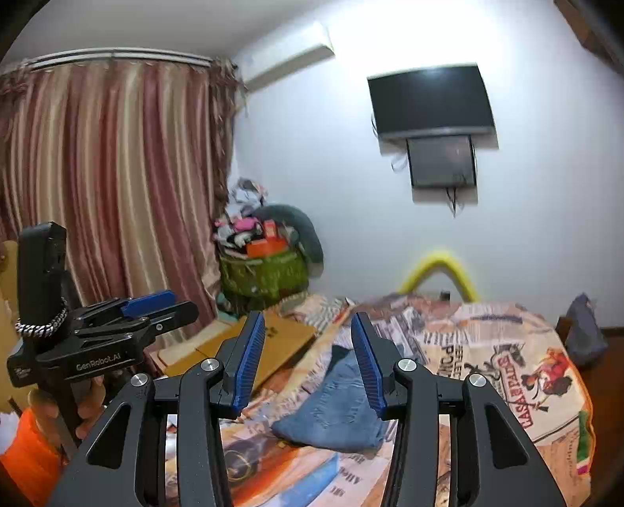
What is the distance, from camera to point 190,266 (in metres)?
1.620

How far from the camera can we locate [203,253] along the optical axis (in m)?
1.785

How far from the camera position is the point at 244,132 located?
1998 millimetres

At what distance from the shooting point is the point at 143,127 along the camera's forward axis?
128.4 centimetres

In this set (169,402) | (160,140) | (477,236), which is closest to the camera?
(169,402)

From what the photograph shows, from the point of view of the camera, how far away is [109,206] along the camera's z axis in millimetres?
1140

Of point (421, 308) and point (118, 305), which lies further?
point (421, 308)

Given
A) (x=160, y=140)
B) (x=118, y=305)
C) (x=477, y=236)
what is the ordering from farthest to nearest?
(x=160, y=140)
(x=477, y=236)
(x=118, y=305)

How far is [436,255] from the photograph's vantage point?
142.4cm

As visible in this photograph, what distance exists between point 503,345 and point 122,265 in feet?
6.201

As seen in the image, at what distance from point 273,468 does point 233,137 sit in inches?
95.28

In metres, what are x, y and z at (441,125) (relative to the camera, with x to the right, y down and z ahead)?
(0.745, -0.741, 1.120)

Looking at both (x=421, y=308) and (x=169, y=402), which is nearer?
(x=169, y=402)

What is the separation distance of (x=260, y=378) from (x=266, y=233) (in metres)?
1.144

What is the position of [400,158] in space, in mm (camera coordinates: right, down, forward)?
(560, -602, 1383)

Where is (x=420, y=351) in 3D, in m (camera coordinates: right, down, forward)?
(0.327, 0.291, 0.635)

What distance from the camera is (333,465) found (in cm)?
27.9

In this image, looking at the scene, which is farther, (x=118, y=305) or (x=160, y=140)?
(x=160, y=140)

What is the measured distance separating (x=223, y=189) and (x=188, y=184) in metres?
0.377

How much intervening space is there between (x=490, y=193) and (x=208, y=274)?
204.7cm

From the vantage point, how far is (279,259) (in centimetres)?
168.1

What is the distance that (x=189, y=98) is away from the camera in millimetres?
1586

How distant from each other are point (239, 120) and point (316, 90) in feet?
2.800
